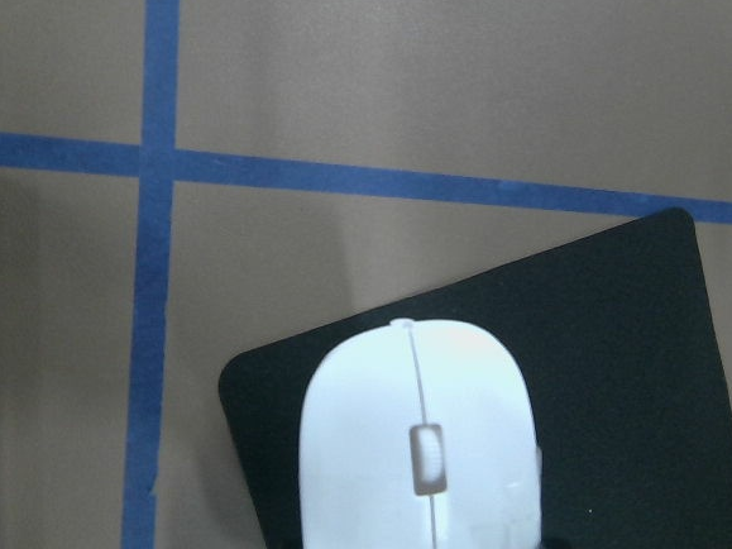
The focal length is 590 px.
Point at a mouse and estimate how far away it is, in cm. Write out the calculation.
Location: (420, 457)
Opposite edges: (300, 433), (534, 433)
Size in pixels = 534 - 300 = 234 px
Physical size: about 5.7 cm
Distance = focal length * physical size / size in pixels = 590 * 5.7 / 234 = 14.4 cm
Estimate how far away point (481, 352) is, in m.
0.15
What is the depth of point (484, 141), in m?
0.22
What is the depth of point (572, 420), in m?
0.24
